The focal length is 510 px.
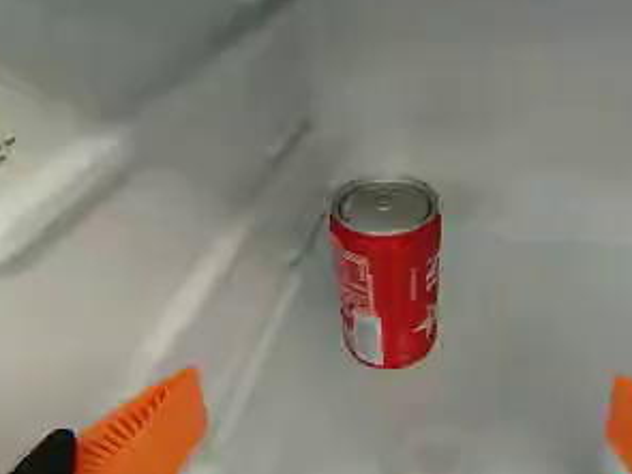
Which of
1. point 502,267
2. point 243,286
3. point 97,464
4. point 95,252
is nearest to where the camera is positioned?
point 97,464

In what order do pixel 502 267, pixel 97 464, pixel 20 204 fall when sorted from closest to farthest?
pixel 97 464 < pixel 20 204 < pixel 502 267

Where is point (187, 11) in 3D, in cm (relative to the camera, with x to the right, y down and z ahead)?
(-5.3, -9.5, 23.8)

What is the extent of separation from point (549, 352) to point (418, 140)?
0.183 metres

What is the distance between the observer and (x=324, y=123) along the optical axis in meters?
0.399

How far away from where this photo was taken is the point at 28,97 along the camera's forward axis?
0.553 ft

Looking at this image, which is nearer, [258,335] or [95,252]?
[95,252]

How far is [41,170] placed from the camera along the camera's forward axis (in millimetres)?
173

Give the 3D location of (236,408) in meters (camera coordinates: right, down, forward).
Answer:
(-0.043, 0.098, 0.297)

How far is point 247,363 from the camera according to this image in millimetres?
313

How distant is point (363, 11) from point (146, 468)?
30.5cm

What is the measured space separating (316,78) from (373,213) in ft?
0.535

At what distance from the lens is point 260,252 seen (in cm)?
32.3

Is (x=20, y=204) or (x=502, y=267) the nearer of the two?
(x=20, y=204)

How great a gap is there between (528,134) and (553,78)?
0.042 metres

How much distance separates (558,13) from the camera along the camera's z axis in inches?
12.16

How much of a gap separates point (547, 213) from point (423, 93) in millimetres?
135

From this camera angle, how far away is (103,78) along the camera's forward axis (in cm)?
19.5

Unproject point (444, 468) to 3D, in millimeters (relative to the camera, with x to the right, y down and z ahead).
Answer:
(73, 133, 278)

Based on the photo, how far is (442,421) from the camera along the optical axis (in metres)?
0.300

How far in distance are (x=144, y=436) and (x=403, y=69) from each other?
29.7 centimetres

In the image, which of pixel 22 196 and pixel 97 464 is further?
pixel 22 196

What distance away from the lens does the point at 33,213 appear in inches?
6.52
